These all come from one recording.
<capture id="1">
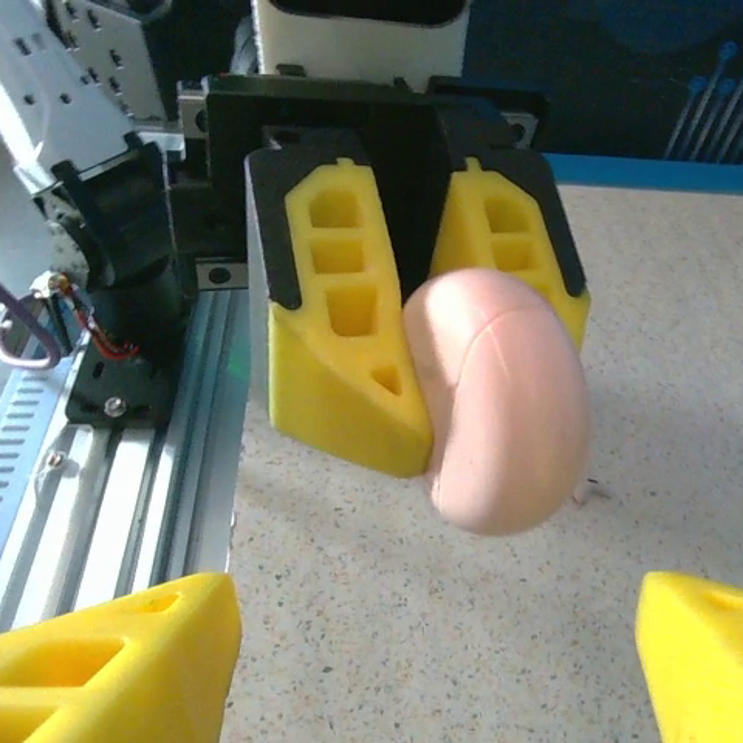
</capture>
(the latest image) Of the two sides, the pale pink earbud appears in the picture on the right.
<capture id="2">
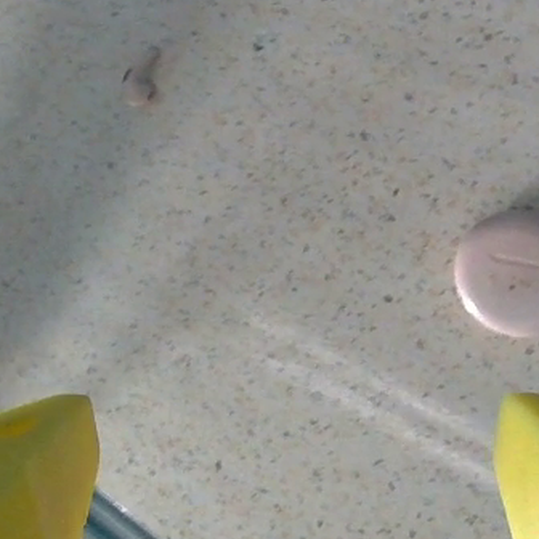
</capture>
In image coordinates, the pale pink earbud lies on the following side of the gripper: left.
